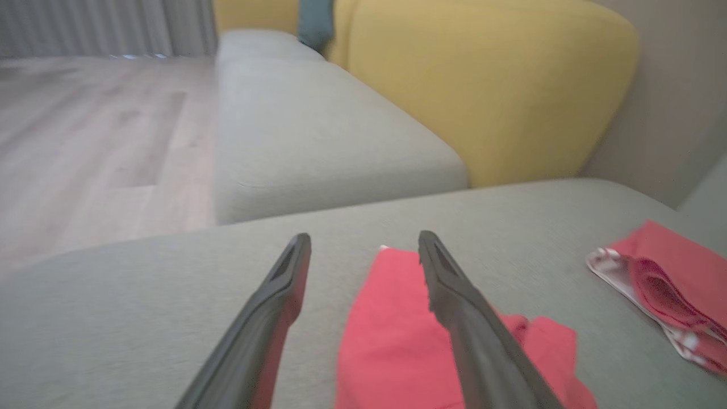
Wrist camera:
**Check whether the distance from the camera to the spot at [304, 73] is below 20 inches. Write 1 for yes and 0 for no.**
0

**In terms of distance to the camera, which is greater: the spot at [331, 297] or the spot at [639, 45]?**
the spot at [639, 45]

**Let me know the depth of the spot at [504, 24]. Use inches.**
23 inches

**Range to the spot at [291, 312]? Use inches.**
3 inches

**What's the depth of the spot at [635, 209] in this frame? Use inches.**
19 inches

